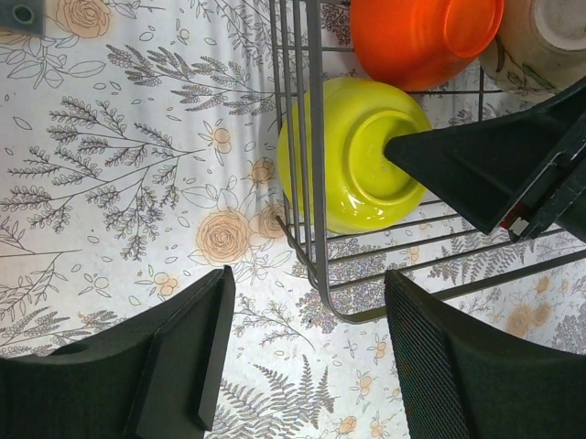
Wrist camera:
Q1. Straight-line distance, the spot at (28, 49) to the spot at (223, 103) in meters? Answer in JSON.
A1. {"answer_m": 0.112}

Q2. From the camera, how far is the spot at (462, 193) in meters? Answer in JSON.
A2. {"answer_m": 0.214}

Q3. Straight-line distance, the spot at (286, 72) to the spot at (462, 193) in meters? Answer in JSON.
A3. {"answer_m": 0.141}

Q4. the depth at the spot at (164, 272) in meters? Answer in JSON.
A4. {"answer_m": 0.276}

Q5. Tell me how far into the scene the spot at (286, 72) sits, measured from the camera. Give it in meters. Answer in JSON.
A5. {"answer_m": 0.268}

Q6. Find out if the spot at (223, 103) is farther than 0.5 m from the camera
Answer in JSON.
A6. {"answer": false}

Q7. Give me the range from the camera to the spot at (105, 318). Give it in meters. Answer in JSON.
A7. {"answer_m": 0.266}

Q8. Find the depth of the spot at (172, 146). Give it in meters. Answer in JSON.
A8. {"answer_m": 0.265}

